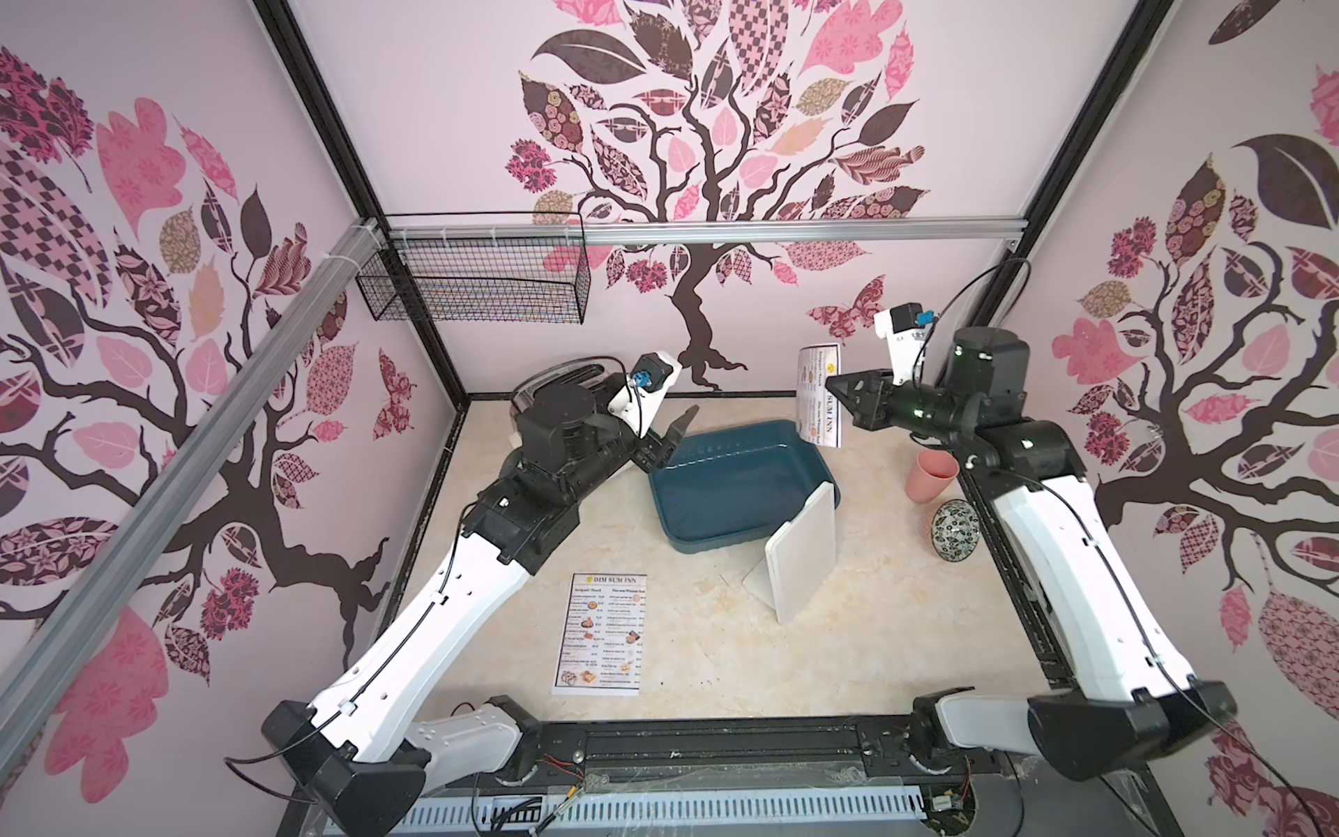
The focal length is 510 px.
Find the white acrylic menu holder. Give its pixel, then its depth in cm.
(805, 545), 89.1 cm
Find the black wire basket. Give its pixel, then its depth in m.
(537, 279), 0.817 m
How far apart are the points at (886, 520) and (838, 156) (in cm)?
68.5
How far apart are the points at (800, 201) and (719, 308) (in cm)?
27.4
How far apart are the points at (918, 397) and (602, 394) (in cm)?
35.6
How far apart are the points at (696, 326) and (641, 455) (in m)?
0.633
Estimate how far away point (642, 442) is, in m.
0.570
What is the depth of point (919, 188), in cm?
91.4
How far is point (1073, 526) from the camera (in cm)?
43.6
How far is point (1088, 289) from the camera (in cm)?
83.3
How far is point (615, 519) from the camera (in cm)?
103.0
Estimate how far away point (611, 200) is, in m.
0.917
